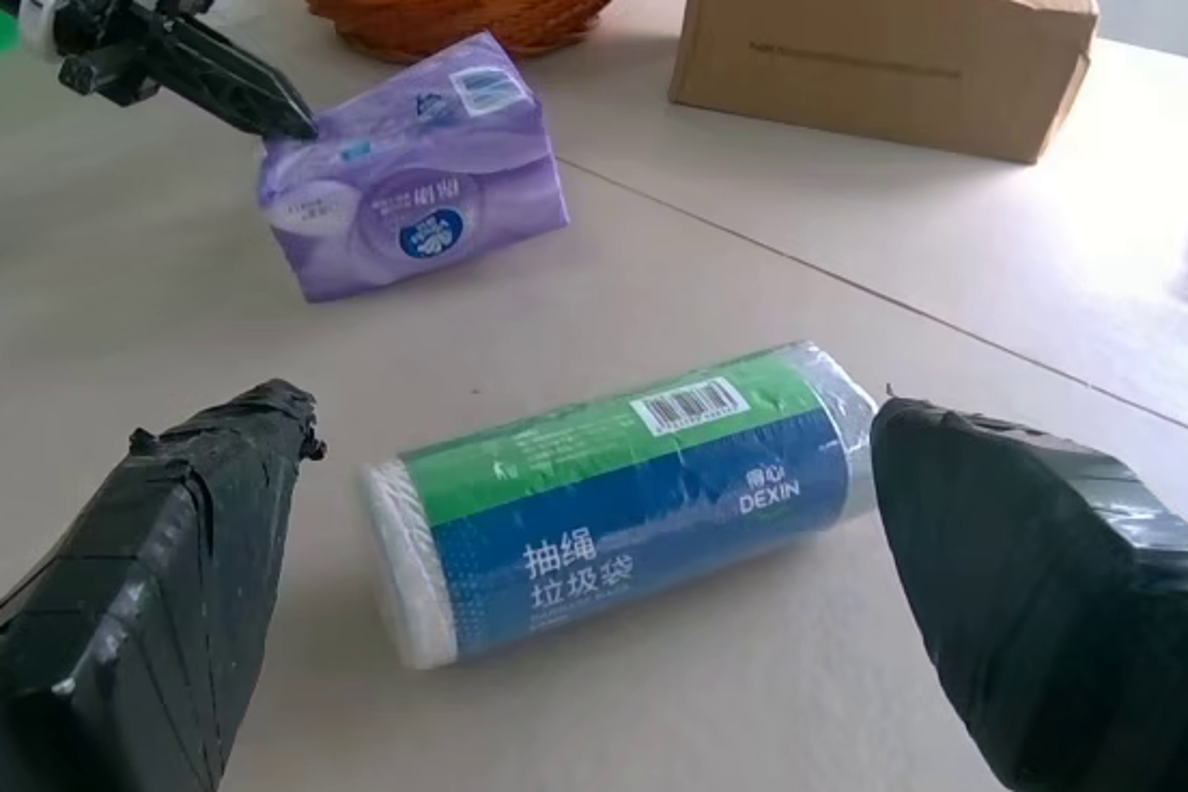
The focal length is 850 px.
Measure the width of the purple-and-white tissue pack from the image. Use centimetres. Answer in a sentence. The breadth of the purple-and-white tissue pack is about 11.4 cm.
